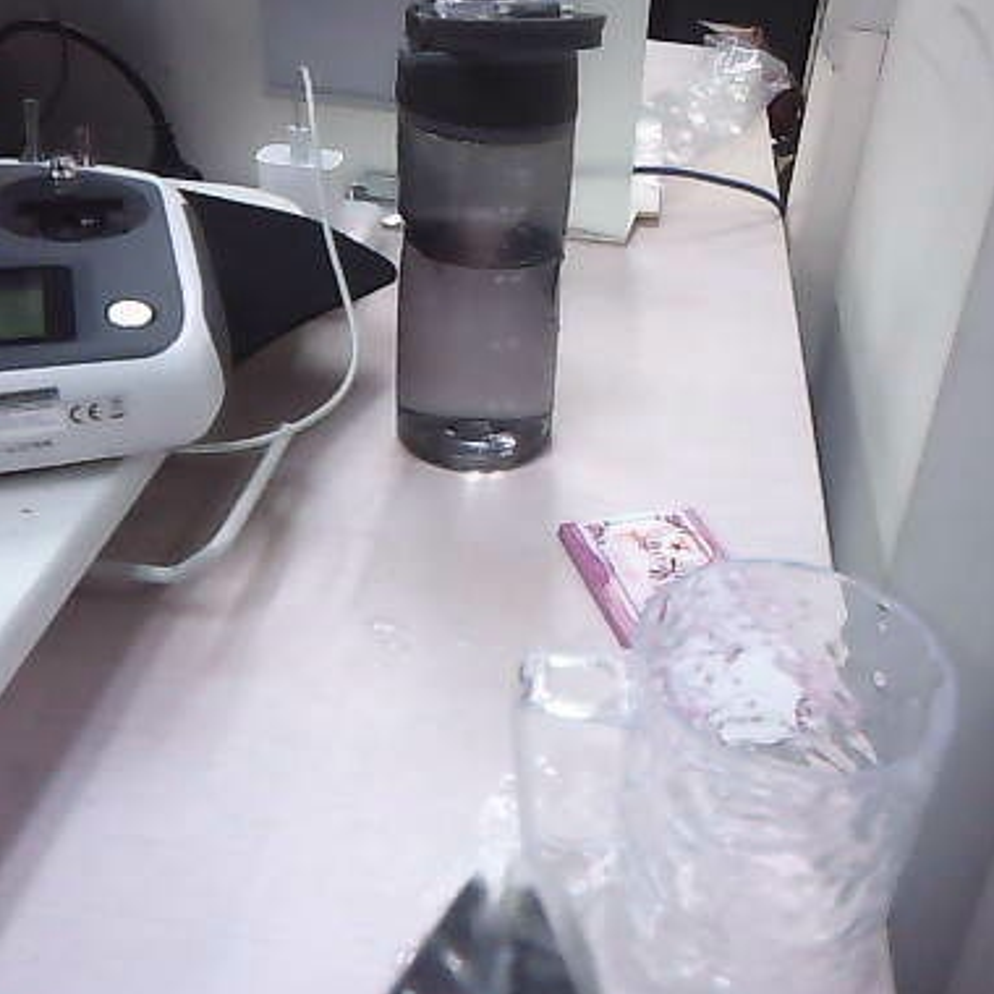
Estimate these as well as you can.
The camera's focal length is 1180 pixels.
1. quick one: does the dark bottle at pixel (487,69) move right or left to get to the plastic mug at pixel (725,778)?
1) right
2) left
1
2. The plastic mug at pixel (725,778) is the goal: which vertical direction on screen gets the dark bottle at pixel (487,69) there?
1) down
2) up
1
3. would the plastic mug at pixel (725,778) travel farther from the camera or closer to it on its way to the dark bottle at pixel (487,69)?
1) farther
2) closer
1
